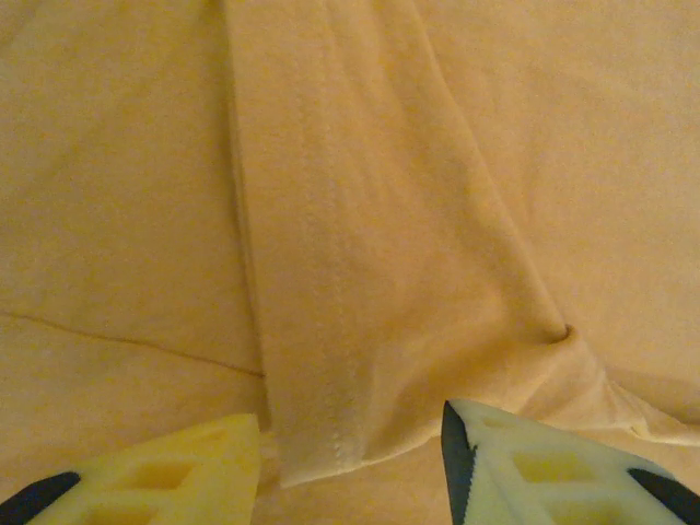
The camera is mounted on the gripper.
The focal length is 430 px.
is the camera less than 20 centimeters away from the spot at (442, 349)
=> Yep
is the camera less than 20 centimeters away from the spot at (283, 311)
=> Yep
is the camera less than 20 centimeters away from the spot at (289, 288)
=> Yep
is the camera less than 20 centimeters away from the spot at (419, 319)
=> Yep
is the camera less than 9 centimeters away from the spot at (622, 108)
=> Nope
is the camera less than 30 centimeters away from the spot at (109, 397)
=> Yep
